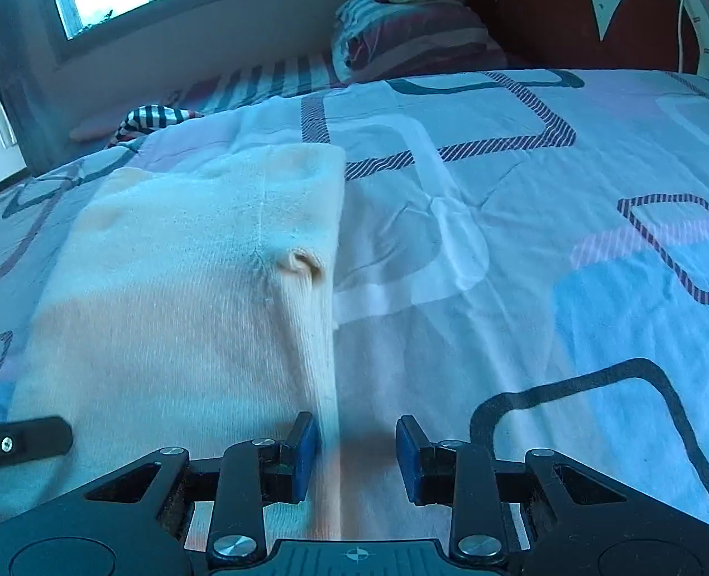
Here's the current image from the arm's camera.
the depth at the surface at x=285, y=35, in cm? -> 164.7 cm
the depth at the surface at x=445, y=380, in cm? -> 17.9 cm
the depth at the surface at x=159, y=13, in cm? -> 147.1 cm
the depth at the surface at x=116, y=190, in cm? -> 27.8 cm
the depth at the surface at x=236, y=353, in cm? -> 17.7 cm
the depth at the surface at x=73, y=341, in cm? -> 18.0 cm
